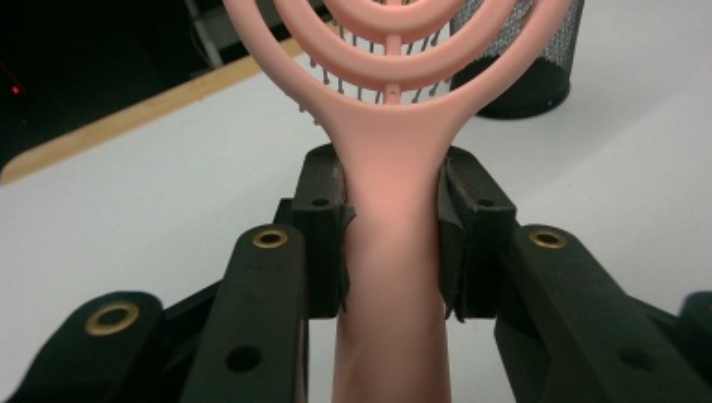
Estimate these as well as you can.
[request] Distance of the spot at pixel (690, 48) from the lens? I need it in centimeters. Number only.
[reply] 29.2
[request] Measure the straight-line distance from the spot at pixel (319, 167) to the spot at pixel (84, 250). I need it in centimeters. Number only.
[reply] 23.5
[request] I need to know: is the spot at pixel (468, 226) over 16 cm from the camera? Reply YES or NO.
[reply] NO.
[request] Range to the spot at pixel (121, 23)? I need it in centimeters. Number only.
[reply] 135.4
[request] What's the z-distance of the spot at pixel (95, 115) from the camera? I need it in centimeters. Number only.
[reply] 163.2
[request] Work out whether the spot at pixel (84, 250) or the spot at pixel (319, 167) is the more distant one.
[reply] spot at pixel (84, 250)
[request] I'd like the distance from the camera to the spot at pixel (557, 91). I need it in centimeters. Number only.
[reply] 26.7
